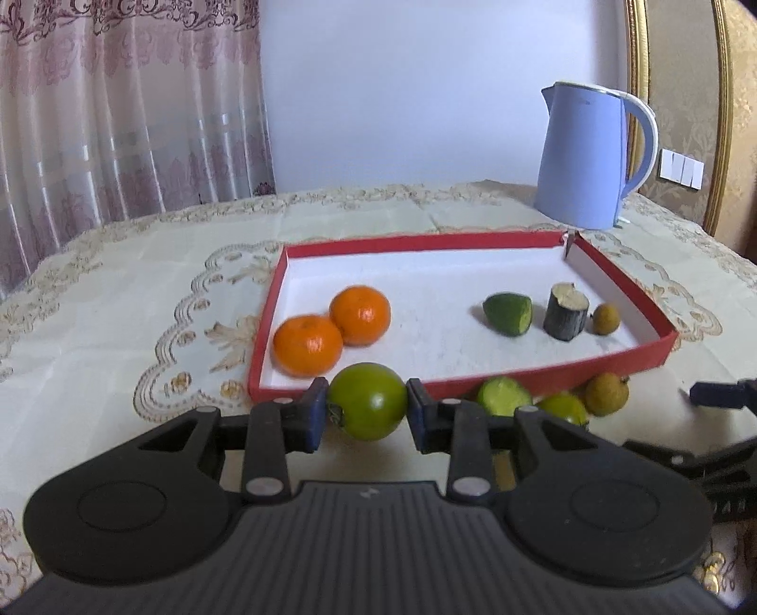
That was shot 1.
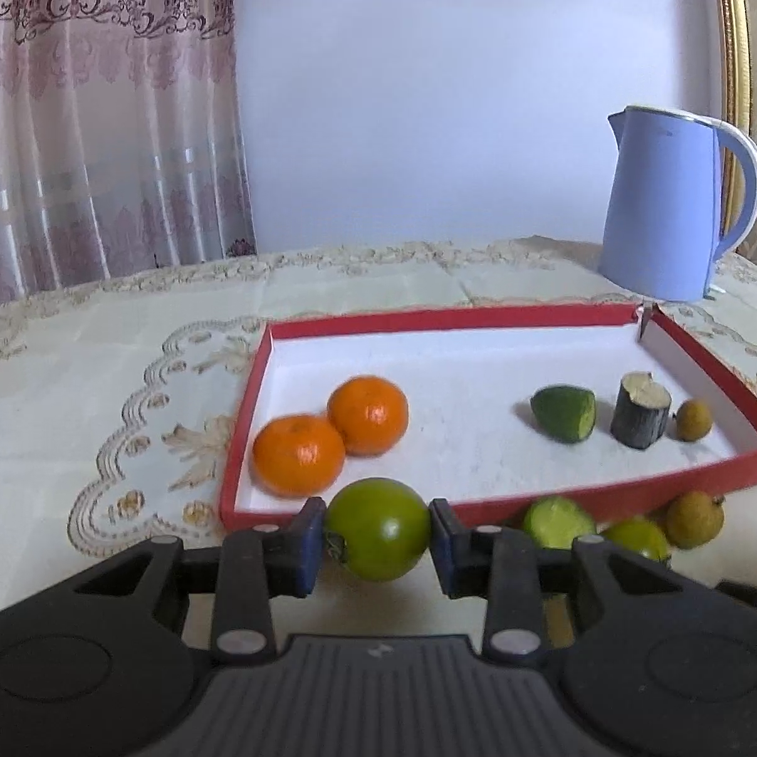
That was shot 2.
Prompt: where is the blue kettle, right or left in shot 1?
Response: right

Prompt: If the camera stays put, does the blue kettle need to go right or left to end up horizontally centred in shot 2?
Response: left

